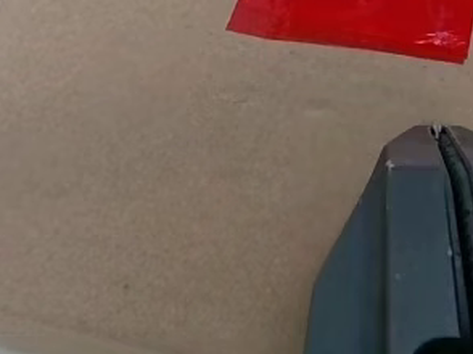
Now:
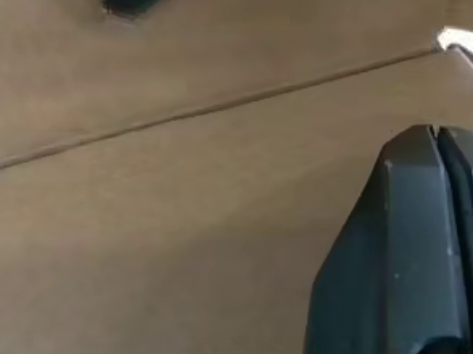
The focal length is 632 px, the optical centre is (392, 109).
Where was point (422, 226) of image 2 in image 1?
on the gripper
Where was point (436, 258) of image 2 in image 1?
on the gripper
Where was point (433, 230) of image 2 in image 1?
on the gripper
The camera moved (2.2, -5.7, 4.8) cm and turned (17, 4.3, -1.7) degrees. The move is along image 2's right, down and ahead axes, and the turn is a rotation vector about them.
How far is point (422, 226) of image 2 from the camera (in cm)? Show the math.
Same point in image 1: it moves with the camera, so can't triangulate
Estimated depth ≈ 6.6 cm
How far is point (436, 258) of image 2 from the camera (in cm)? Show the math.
Same point in image 1: it moves with the camera, so can't triangulate
Estimated depth ≈ 6.2 cm
